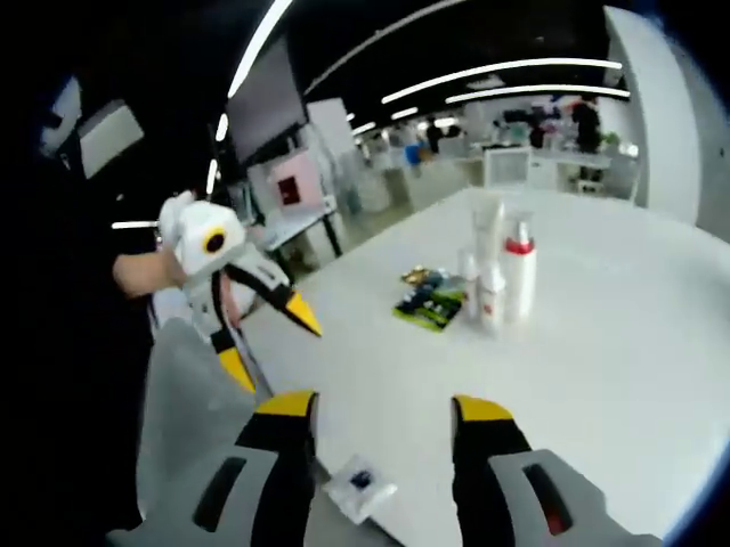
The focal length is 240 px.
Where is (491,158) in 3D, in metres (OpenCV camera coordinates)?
(0.809, -0.914, 1.446)

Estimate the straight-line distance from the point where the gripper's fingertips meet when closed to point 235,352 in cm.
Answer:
16.3

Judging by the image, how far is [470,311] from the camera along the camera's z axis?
0.349 meters

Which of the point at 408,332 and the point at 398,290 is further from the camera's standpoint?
the point at 398,290

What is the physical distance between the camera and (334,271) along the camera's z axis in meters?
0.682

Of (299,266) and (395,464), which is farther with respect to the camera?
(299,266)

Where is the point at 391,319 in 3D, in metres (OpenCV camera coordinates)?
(0.023, 0.062, 0.431)

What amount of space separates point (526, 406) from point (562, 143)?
480.1 centimetres

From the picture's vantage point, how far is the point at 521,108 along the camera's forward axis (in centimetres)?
323.0

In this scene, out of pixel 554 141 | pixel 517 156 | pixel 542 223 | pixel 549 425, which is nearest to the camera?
pixel 549 425

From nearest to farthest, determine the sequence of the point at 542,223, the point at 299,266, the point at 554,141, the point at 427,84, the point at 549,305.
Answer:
the point at 549,305 → the point at 542,223 → the point at 299,266 → the point at 554,141 → the point at 427,84

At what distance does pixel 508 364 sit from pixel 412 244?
47.7cm

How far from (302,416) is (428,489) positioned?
0.199 m

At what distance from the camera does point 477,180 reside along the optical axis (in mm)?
2367

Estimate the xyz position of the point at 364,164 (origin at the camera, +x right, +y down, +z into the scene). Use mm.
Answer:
(-255, -2106, 3855)

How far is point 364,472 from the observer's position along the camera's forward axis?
209 millimetres

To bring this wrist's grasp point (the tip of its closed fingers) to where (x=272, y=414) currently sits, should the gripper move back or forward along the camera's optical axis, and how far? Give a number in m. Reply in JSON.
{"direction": "back", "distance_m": 0.051}

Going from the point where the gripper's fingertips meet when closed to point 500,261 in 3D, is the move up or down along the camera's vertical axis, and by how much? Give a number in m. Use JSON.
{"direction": "up", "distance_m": 0.088}

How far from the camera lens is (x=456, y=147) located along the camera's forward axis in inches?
133.30

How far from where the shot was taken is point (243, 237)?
0.719 feet

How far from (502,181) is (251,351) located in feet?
6.391

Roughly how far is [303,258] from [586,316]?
2.228 metres

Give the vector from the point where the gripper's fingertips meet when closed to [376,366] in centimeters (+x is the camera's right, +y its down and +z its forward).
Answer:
(-1.4, 6.5, 22.0)

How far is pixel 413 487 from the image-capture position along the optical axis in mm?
183

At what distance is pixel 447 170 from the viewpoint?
2.487m

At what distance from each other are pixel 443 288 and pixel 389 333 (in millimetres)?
140

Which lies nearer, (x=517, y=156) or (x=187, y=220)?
(x=187, y=220)
